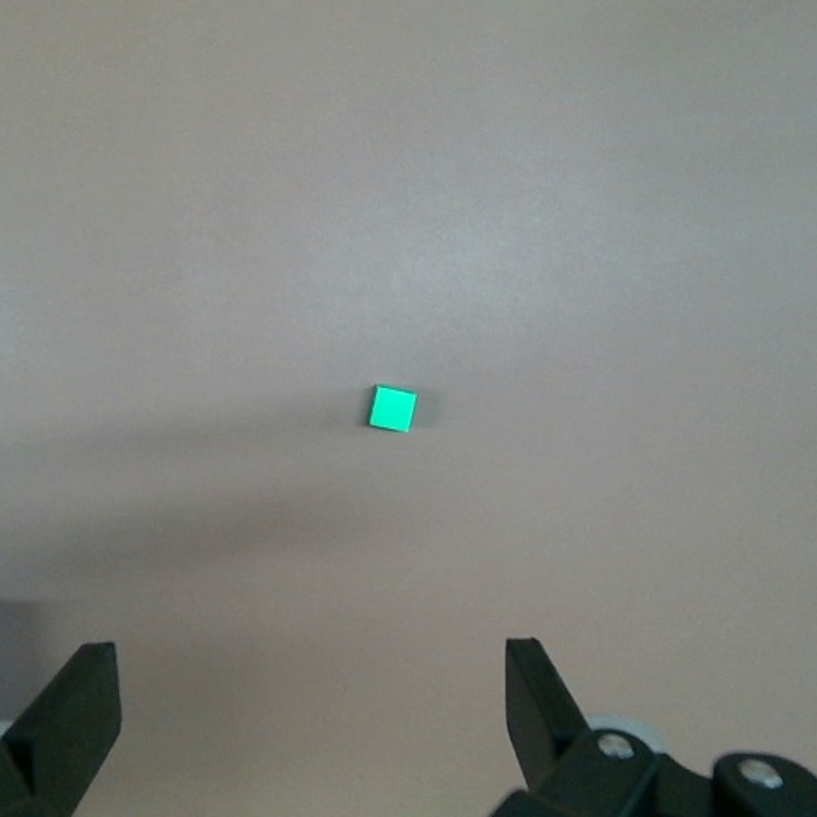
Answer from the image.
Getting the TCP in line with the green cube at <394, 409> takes 4.9 cm right and 1.1 cm up.
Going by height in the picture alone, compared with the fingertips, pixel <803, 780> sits lower.
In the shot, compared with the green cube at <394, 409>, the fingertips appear lower.
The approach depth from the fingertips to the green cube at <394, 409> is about 43.7 cm.
